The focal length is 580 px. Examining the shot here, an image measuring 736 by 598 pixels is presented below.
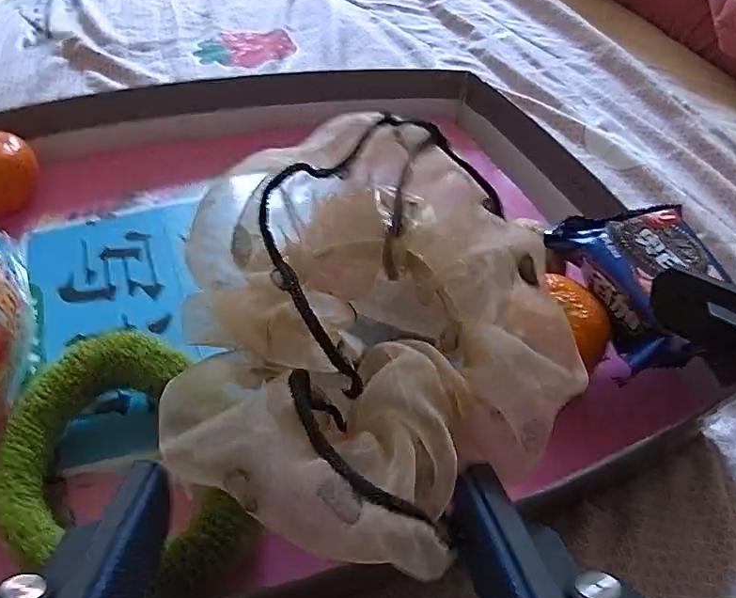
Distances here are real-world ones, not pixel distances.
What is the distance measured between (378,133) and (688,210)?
0.236m

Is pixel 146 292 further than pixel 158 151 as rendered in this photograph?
No

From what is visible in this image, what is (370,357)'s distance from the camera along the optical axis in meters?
0.110

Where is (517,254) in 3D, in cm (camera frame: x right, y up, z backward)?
(3.4, 1.0, -12.8)

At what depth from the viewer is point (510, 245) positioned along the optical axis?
0.128 metres

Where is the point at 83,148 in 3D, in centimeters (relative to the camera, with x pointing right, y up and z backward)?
(-13.1, 7.2, -24.2)

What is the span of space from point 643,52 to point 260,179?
1.957ft

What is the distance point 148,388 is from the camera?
148mm

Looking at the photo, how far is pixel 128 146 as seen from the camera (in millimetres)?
252

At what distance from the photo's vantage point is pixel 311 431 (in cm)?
9.8

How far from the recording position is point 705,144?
373 millimetres

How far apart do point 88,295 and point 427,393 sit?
13.9 cm

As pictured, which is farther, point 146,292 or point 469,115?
point 469,115

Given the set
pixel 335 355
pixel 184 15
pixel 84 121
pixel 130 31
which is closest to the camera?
pixel 335 355

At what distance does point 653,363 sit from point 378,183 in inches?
4.19

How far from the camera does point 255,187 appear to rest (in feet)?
0.396

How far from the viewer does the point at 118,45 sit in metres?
0.325
